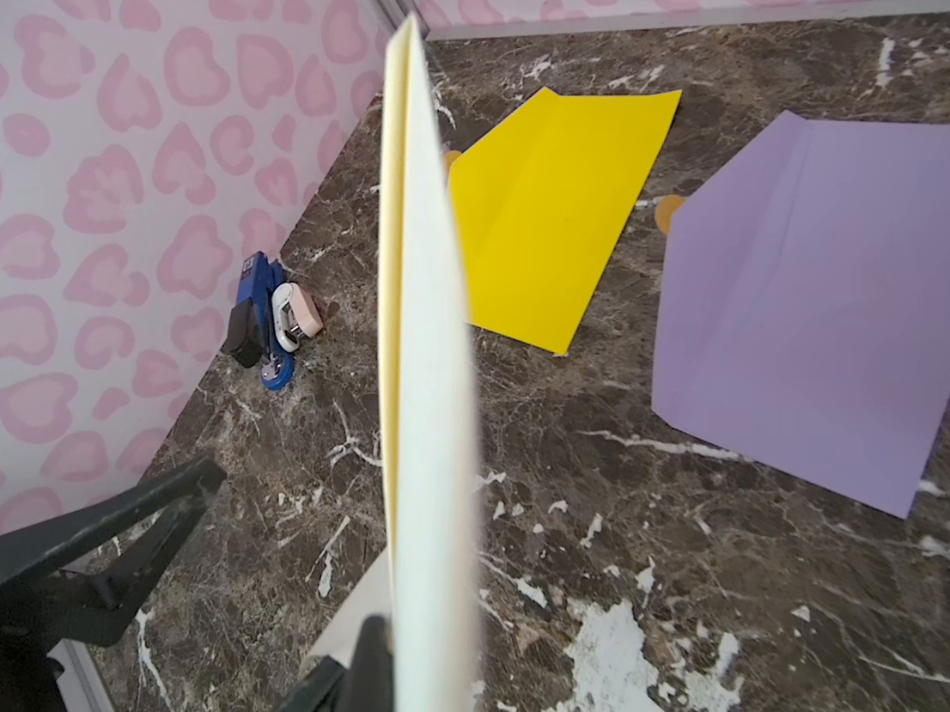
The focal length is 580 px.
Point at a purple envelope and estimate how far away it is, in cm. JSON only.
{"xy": [834, 245], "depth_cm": 34.6}
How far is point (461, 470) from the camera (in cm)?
7.4
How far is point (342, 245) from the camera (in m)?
0.60
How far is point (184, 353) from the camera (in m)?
0.67
